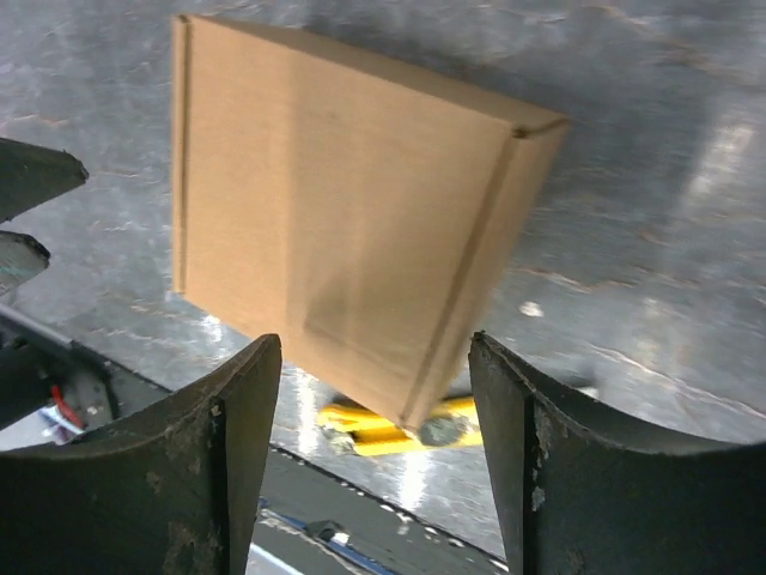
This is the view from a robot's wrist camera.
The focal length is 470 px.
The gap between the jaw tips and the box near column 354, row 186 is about 0.051m.
